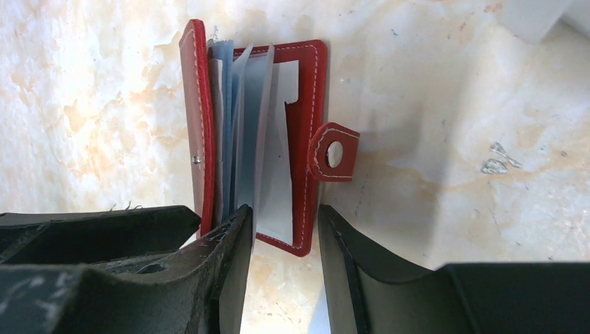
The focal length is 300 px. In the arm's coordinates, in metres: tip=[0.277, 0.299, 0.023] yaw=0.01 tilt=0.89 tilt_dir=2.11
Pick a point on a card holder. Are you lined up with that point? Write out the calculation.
Card holder: at (316, 173)
Where the gripper would land if lowered vertically: (296, 206)
Gap right in the image ~ 0.025 m
Gap up in the image ~ 0.022 m
Image right, in the arm's axes = (cos(yaw), sin(yaw)) = (cos(0.01), sin(0.01)) = (1.000, 0.010)
Image up, in the arm's axes = (-sin(yaw), cos(yaw)) = (-0.010, 1.000)
Move = gap right * image right + gap up * image up = 0.025 * (1.000, 0.010) + 0.022 * (-0.010, 1.000) = (0.025, 0.022) m
Target = tip + move = (0.277, 0.299) + (0.025, 0.022) = (0.302, 0.321) m
Distance to move = sqrt(0.025**2 + 0.022**2) = 0.033 m
Lined up (within 0.02 m)? 0.033 >= 0.02, so no
